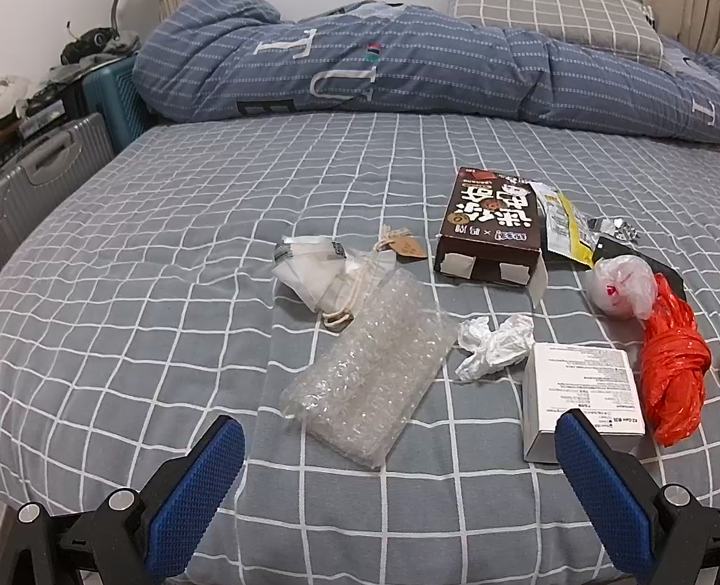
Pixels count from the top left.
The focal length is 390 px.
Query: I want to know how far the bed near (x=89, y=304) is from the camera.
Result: About 0.356 metres.
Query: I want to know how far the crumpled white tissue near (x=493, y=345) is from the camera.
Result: About 0.252 metres.
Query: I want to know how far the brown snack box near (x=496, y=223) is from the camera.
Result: About 0.339 metres.
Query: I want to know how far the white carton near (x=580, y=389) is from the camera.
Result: About 0.201 metres.
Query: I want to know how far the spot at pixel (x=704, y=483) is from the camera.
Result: About 0.165 metres.
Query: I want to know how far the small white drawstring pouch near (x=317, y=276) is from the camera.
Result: About 0.298 metres.
